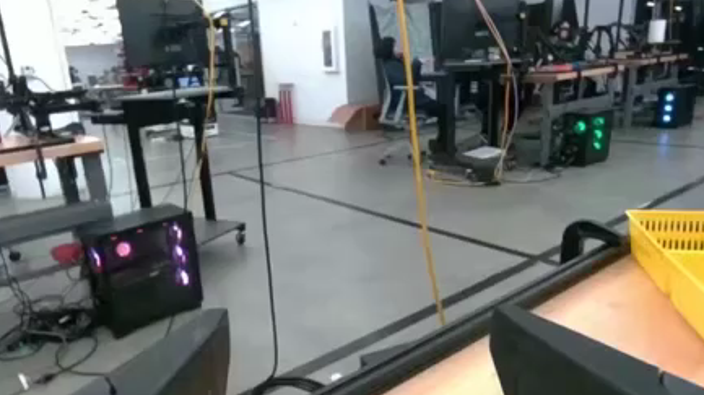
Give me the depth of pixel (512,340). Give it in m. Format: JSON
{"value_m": 0.098}
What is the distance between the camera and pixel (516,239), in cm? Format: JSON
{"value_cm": 322.4}
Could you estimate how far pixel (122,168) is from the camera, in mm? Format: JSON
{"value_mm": 3837}
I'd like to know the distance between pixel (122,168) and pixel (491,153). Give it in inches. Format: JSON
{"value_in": 120.5}
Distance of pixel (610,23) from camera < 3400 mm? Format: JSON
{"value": false}
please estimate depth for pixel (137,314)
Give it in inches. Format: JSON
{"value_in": 94.2}
